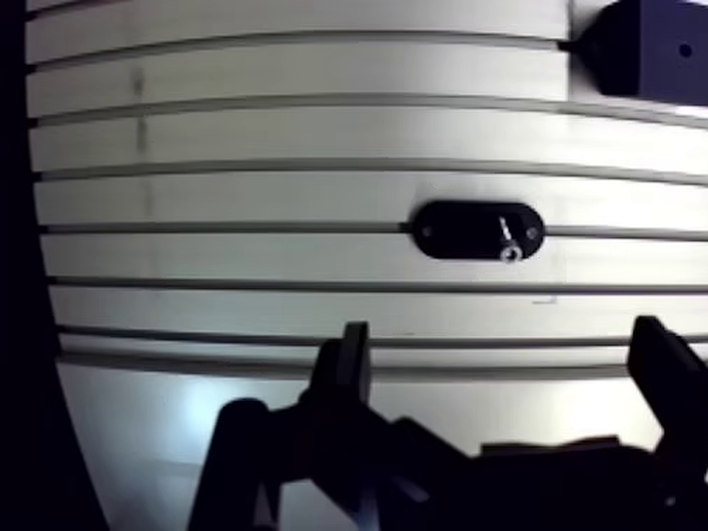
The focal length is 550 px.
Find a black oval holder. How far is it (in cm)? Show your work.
Position in the image: (447, 228)
Opposite edges: (474, 258), (476, 200)
Span in the image = sqrt((476 - 474)^2 + (258 - 200)^2) = 58 px
True span: about 4.5 cm
Depth = focal length * true span / span in the image = 550 * 4.5 / 58 = 42.7 cm
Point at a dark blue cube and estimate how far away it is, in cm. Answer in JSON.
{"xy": [657, 51], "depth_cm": 32.0}
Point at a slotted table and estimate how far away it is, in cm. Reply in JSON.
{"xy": [235, 133], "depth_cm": 40.2}
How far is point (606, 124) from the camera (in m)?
0.403
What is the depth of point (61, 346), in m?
0.456
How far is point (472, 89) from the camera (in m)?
0.394
